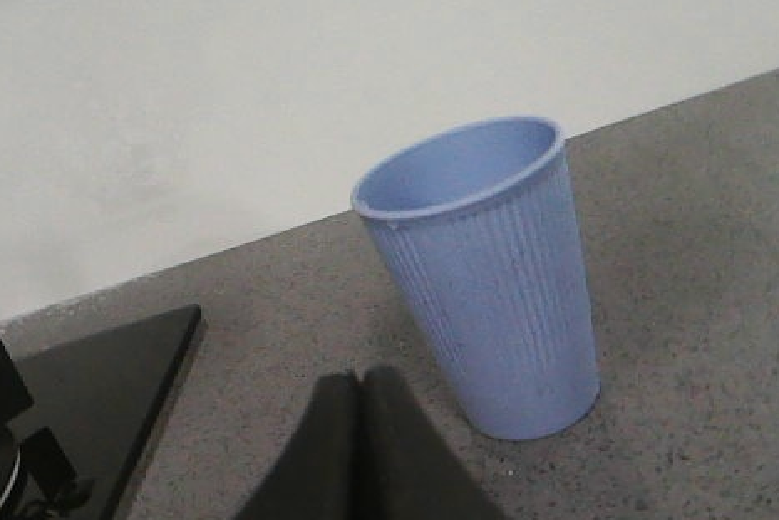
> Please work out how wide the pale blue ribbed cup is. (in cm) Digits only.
6.7
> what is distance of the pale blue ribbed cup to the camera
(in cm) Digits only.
28.1
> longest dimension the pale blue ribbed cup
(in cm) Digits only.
12.4
